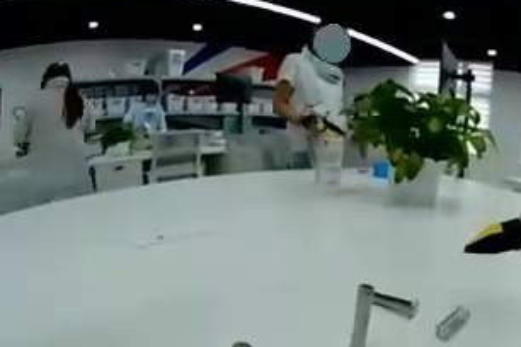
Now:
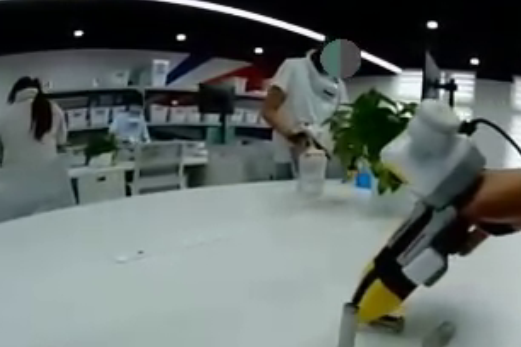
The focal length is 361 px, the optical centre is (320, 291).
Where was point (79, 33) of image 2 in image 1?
[93, 24]
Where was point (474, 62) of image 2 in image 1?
[491, 53]
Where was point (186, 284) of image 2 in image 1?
[204, 268]
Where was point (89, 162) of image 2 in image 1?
[106, 151]
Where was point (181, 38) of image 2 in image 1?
[197, 28]
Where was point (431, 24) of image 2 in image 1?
[448, 15]
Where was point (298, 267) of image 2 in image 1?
[315, 253]
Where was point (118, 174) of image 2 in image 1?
[135, 163]
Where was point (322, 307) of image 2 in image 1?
[337, 291]
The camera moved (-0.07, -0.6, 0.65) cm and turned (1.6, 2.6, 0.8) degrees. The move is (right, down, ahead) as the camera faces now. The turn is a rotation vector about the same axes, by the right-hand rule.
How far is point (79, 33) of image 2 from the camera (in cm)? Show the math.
Match in image 1: (93, 24)
Lens distortion: too large to triangulate
Depth by eye ≈ 337.3 cm
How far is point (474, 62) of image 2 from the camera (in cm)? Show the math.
Match in image 1: (491, 53)
Lens distortion: too large to triangulate
Depth by eye ≈ 422.7 cm
